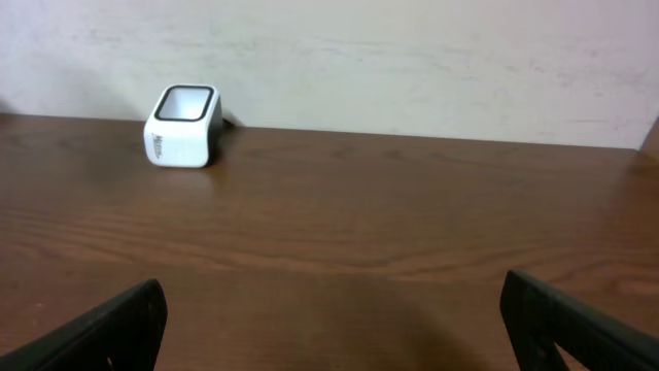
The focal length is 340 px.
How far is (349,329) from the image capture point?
26.9 centimetres

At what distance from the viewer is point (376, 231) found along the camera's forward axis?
375 mm

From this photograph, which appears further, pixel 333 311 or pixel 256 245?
pixel 256 245

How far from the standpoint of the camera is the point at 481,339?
0.265 meters

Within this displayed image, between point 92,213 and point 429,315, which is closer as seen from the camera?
point 429,315

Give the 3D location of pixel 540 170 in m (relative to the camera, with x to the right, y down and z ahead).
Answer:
(0.335, -0.021, 0.520)

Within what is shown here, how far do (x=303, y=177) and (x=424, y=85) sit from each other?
0.272 meters

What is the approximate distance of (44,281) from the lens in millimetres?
295

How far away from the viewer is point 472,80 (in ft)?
1.837

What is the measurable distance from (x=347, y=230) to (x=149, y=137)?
29.8cm

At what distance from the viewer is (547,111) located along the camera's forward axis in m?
0.583

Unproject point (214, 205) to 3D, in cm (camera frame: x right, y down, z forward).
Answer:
(-13.5, 2.6, 40.5)

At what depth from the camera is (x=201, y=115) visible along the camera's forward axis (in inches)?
18.48

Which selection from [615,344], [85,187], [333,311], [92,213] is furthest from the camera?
[85,187]

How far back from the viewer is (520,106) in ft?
1.900

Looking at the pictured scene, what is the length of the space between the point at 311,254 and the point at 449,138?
395mm

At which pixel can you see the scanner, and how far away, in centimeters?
(182,127), 45.3 centimeters

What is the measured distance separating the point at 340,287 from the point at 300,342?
0.213ft
